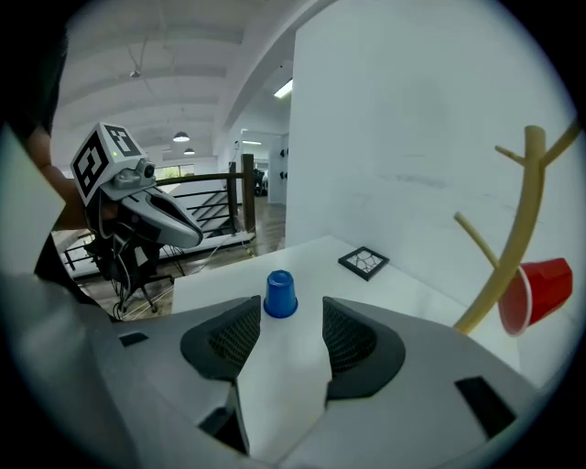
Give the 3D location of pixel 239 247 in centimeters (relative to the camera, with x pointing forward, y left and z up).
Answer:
(195.8, 78.4, -24.2)

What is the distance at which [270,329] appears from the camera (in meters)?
0.224

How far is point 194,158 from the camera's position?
3682 millimetres

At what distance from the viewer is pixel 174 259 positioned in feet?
5.152

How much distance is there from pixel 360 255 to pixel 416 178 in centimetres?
30.0

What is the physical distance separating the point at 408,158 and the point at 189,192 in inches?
87.12

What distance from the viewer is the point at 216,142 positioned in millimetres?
3623

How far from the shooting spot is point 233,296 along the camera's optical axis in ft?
0.944

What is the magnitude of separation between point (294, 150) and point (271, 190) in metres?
4.022

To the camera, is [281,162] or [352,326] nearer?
[352,326]

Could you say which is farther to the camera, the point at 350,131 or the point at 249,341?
the point at 350,131

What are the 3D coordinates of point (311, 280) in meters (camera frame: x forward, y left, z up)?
(0.350, -0.051, -0.130)

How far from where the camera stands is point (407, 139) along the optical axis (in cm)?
28.6

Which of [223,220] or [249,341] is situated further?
[223,220]

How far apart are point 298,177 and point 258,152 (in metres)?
4.097

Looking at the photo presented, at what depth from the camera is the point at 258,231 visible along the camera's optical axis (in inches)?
100.52

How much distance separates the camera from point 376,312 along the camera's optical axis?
73 mm

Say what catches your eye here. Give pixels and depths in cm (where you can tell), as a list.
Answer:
- red cup (536, 294)
- blue cup (280, 294): 23.7 cm
